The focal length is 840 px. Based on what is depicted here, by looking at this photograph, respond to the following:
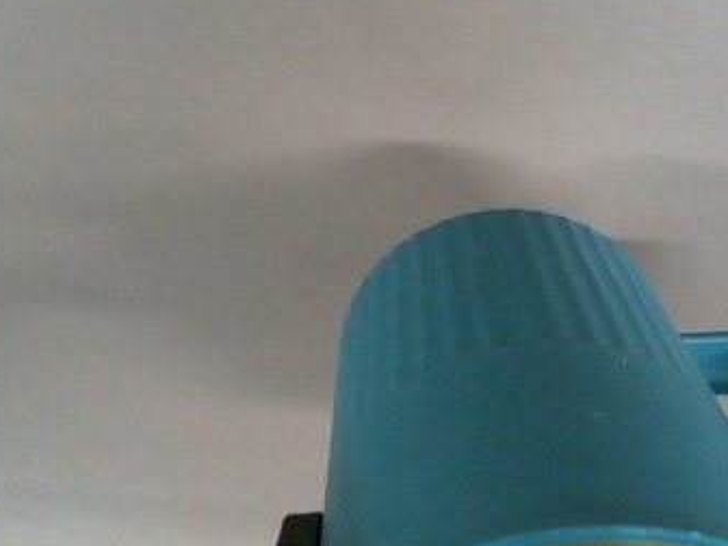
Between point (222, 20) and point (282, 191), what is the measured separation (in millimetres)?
53

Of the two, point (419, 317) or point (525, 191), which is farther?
point (525, 191)

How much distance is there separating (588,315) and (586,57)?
0.107 metres

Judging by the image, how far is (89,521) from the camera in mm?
334

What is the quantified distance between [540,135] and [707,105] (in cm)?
4.6

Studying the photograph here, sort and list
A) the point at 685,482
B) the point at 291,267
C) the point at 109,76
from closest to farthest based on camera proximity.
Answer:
1. the point at 685,482
2. the point at 109,76
3. the point at 291,267

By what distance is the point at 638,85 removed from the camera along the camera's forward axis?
228 mm

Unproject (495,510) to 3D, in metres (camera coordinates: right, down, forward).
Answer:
(0.017, 0.030, 0.108)

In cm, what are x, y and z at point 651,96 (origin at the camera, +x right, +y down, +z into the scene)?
(8.0, -4.9, 22.9)

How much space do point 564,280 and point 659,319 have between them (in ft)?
0.069

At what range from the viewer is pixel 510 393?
0.416 ft

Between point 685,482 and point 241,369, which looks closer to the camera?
point 685,482

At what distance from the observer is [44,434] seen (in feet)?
1.031

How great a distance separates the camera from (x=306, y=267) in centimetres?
26.8

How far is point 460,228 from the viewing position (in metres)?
0.174

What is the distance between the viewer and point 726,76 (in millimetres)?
224

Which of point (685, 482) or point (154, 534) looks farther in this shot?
point (154, 534)

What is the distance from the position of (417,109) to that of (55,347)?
0.502ft

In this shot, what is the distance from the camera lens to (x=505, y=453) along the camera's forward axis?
11.6 cm

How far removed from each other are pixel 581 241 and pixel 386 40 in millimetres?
91

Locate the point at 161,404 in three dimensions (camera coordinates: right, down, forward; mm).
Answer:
(-72, 46, 301)

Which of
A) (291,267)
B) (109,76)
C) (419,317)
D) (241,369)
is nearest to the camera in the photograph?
(419,317)

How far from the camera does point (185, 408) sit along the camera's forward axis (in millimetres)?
301
